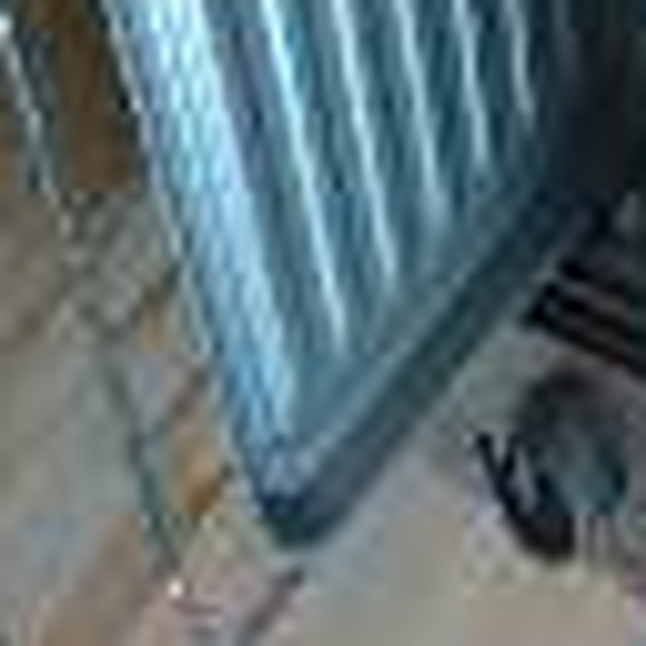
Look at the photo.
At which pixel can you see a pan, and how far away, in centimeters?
(418, 85), 34.5 cm

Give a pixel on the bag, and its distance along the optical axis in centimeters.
I can't find the bag in this picture.

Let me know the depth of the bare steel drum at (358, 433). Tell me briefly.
This image doesn't seem to have a bare steel drum in it.

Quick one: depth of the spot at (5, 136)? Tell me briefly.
Close to 36.3 cm.

